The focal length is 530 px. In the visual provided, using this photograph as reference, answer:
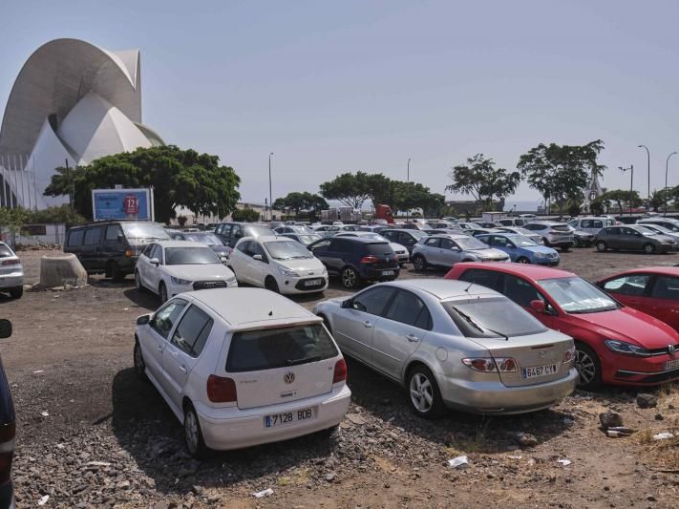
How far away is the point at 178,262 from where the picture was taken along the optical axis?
1279 cm

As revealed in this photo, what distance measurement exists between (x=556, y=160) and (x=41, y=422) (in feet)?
200

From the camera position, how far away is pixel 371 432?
547 centimetres

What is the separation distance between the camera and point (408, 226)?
32.5 m

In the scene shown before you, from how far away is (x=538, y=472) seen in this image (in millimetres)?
4595

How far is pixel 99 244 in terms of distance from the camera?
16.6 meters

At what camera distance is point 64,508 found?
409cm

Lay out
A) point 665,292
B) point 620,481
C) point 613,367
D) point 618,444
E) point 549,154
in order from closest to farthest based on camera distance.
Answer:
1. point 620,481
2. point 618,444
3. point 613,367
4. point 665,292
5. point 549,154

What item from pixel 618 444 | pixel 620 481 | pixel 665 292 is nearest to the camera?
pixel 620 481

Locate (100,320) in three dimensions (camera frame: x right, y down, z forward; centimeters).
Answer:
(-486, 135, 1090)

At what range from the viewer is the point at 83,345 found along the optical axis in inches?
346

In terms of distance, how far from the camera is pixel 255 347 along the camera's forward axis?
4695mm

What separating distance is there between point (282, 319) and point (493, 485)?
91.3 inches

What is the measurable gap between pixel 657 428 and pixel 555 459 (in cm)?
143

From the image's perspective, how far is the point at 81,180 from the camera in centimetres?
5075

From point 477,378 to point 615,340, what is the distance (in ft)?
8.30

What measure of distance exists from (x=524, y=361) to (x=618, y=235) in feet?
81.9

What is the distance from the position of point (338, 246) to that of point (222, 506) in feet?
40.5

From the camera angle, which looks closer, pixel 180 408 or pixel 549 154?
pixel 180 408

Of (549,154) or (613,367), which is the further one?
(549,154)

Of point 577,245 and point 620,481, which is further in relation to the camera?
point 577,245

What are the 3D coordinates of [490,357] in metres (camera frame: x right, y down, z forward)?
(1.50, 1.03, 5.22)

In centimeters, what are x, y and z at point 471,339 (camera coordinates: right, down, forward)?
(137, 88, 544)
